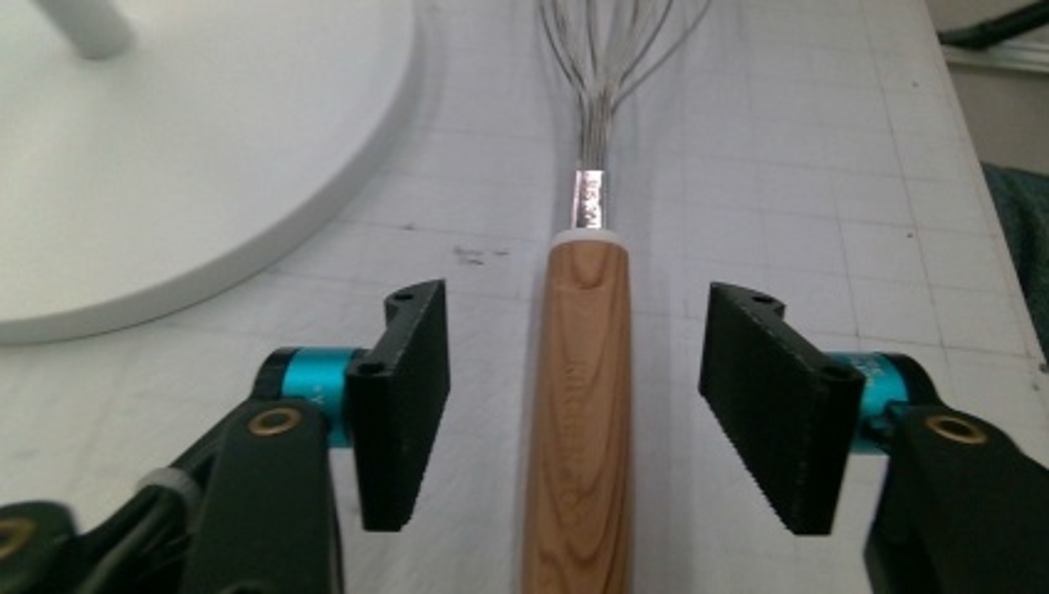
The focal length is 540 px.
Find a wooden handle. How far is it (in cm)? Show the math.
Location: (580, 464)
Edges: (534, 415), (628, 419)
Span in the image = sqrt((628 - 534)^2 + (419 - 415)^2) = 94 px
True span ≈ 2.2 cm
Distance = focal length * true span / span in the image = 540 * 2.2 / 94 = 12.6 cm
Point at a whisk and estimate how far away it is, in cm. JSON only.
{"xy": [602, 43], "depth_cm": 20.2}
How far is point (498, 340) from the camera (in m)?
0.150
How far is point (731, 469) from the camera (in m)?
0.136
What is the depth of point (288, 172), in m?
0.159
